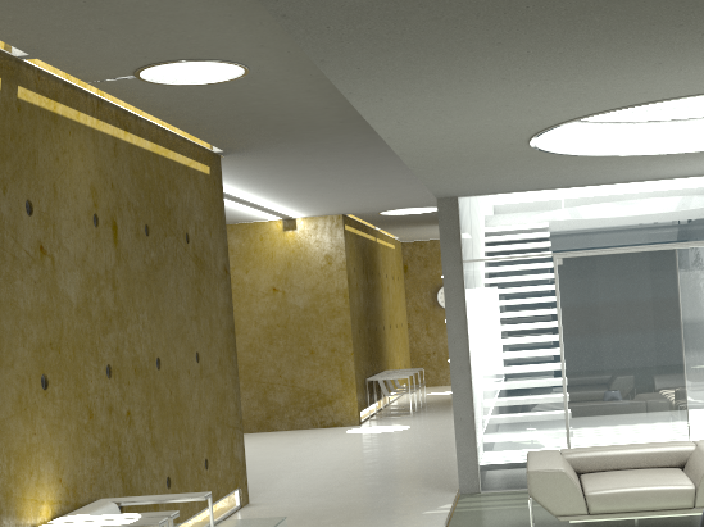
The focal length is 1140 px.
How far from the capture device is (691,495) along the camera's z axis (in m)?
7.25

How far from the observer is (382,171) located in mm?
12915

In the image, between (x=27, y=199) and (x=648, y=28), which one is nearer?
(x=648, y=28)

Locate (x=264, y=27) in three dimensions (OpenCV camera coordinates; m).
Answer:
(-0.47, -1.29, 6.39)

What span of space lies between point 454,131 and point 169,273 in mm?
3332

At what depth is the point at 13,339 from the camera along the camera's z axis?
631 centimetres

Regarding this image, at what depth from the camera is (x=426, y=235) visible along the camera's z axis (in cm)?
2404

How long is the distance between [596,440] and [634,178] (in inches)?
92.4

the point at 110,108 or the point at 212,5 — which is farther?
the point at 110,108

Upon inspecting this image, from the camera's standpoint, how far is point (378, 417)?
18.8 m

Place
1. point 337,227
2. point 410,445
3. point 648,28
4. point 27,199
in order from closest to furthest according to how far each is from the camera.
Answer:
point 648,28 < point 27,199 < point 410,445 < point 337,227

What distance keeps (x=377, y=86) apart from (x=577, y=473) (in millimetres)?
4074

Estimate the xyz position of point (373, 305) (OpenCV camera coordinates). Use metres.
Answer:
(0.39, 0.76, 20.36)

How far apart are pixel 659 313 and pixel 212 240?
13.3 ft

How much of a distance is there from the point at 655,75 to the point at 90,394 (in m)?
4.03

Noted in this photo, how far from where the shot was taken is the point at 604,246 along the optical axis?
10107 millimetres

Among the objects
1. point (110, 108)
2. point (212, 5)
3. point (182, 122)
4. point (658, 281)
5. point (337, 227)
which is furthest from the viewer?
point (337, 227)

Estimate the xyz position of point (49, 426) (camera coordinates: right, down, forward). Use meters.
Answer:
(-1.74, 0.94, 6.64)

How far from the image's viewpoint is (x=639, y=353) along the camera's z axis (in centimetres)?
998

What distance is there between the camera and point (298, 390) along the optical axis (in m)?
17.8

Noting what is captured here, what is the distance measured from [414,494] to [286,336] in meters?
7.63

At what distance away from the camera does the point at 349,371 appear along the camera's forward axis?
17.7 meters

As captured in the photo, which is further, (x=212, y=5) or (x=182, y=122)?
(x=182, y=122)
